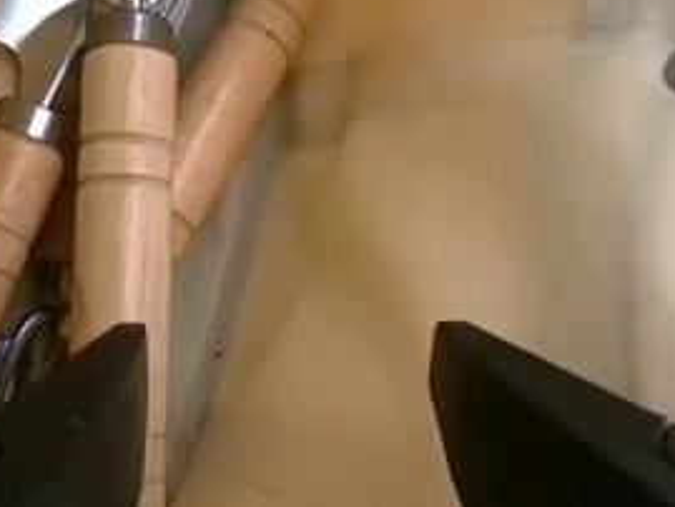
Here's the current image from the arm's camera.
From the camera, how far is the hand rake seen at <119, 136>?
about 4.5 inches
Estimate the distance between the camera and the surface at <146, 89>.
about 4.6 inches
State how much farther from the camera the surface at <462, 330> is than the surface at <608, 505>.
about 1.3 inches
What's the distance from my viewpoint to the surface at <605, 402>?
about 3.3 inches
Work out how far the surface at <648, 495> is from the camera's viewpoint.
about 2.7 inches
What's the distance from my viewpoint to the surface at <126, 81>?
about 4.5 inches
